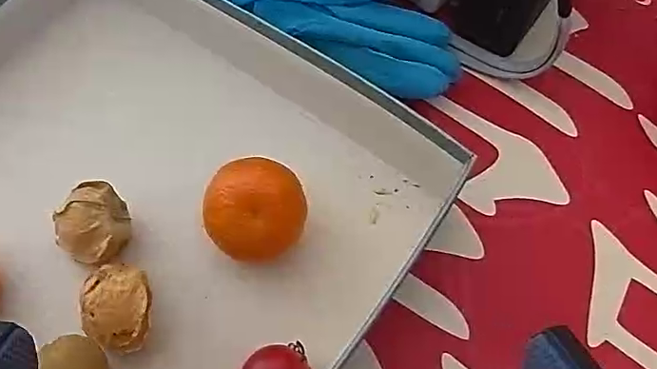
Q: In the camera view, which way is the orange at (252, 201) from the kiwi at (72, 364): left or right?
A: right
Q: Is the orange at (252, 201) narrow enough to fit between gripper fingers opened all the way to 7.3 centimetres?
A: Yes.
Q: Tell me whether the orange at (252, 201) needs to go down or up in the image to reach the kiwi.
A: down
